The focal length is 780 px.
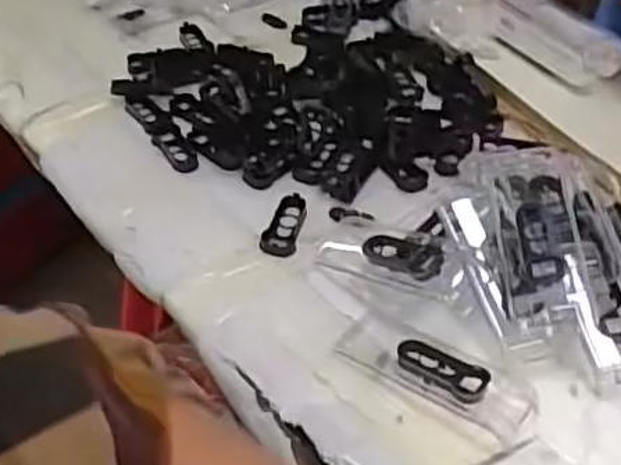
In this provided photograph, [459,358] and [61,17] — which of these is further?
[61,17]

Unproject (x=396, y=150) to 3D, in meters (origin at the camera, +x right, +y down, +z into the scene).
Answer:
(0.061, -0.058, 0.556)

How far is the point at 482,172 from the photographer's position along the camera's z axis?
20.45 inches

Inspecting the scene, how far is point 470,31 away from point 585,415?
13.77 inches

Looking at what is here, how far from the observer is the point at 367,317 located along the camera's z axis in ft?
1.498

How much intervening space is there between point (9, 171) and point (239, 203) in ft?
2.224

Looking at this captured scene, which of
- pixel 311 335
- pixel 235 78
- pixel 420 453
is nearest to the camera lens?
pixel 420 453

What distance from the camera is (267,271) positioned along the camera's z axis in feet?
1.582

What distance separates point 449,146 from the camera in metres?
0.559

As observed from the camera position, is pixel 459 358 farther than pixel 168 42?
No

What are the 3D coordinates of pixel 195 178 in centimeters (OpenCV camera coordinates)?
(-8.2, -3.9, 55.3)

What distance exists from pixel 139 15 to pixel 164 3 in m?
0.044

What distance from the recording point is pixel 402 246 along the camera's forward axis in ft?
1.517

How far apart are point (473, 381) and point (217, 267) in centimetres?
16.9

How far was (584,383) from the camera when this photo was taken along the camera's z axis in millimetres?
425

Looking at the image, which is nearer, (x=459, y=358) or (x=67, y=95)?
(x=459, y=358)

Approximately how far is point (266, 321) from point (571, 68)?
0.311 meters

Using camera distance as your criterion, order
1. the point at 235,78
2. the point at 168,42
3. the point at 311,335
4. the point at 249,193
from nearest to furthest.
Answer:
the point at 311,335 < the point at 249,193 < the point at 235,78 < the point at 168,42

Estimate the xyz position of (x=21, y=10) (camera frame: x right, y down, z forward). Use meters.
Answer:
(-0.279, -0.215, 0.744)

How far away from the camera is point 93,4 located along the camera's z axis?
0.739 m

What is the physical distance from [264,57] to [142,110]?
114 millimetres

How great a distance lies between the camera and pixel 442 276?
438 mm

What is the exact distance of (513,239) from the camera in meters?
0.469
